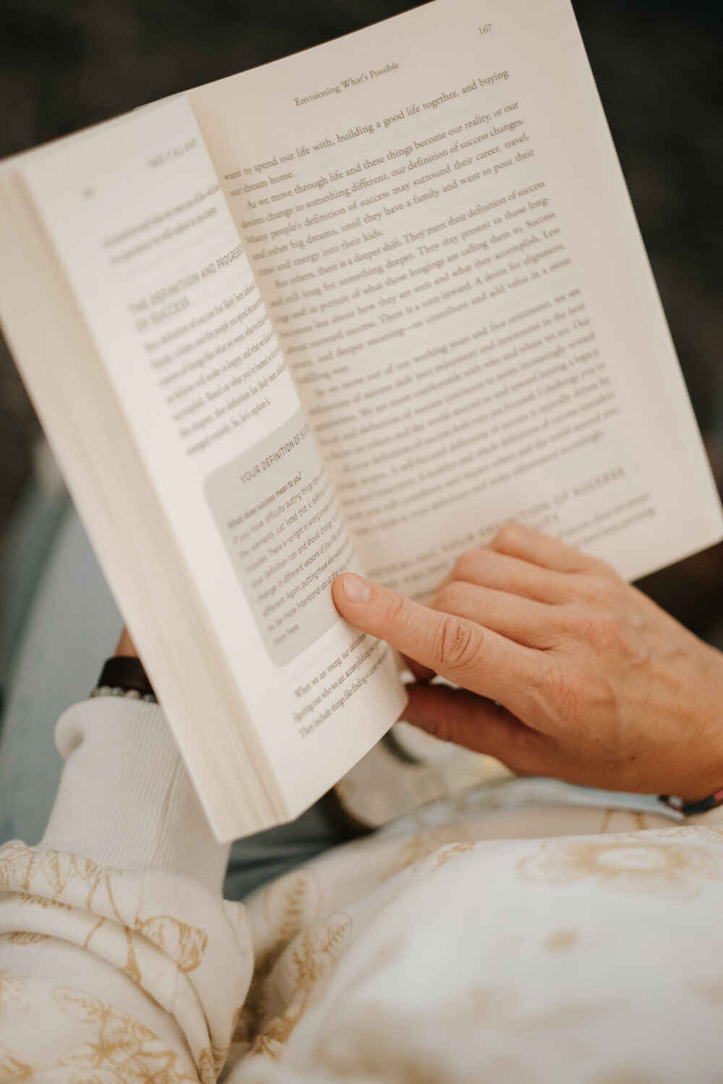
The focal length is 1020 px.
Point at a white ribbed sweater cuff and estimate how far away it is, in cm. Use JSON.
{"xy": [130, 793], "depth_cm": 35.5}
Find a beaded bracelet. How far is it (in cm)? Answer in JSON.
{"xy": [125, 680], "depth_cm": 38.4}
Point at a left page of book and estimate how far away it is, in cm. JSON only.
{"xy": [215, 439], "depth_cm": 29.9}
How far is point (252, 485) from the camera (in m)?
0.307
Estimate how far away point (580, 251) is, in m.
0.385
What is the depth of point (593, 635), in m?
0.373
